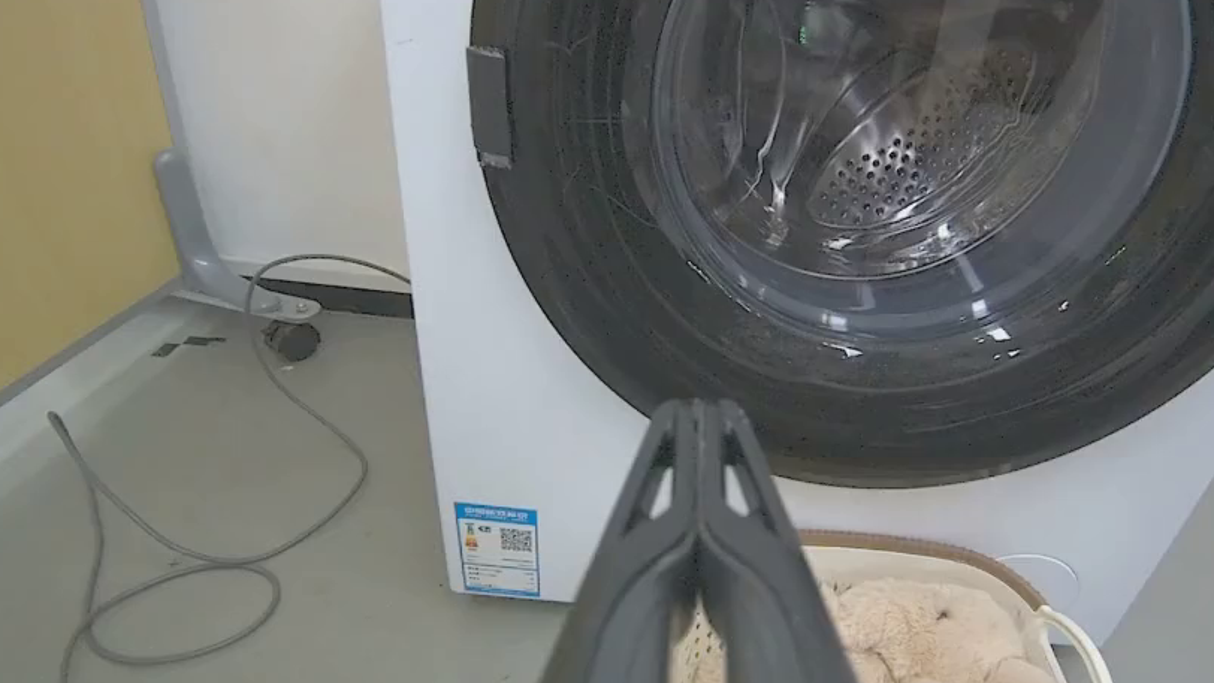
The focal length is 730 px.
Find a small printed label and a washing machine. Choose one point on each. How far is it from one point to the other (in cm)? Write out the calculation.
Small printed label: pixel (498, 534), depth ~ 62.0 cm
Washing machine: pixel (1029, 205), depth ~ 49.7 cm
Difference across the image ~ 47.0 cm
Depth difference = 62.0 - 49.7 = 12.3 cm
Straight-line distance = sqrt(difference across the image**2 + depth difference**2) = sqrt(47.0**2 + 12.3**2) = 48.6 cm
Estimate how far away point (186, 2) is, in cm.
88.5
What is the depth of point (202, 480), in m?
0.804
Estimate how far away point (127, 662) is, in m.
0.612
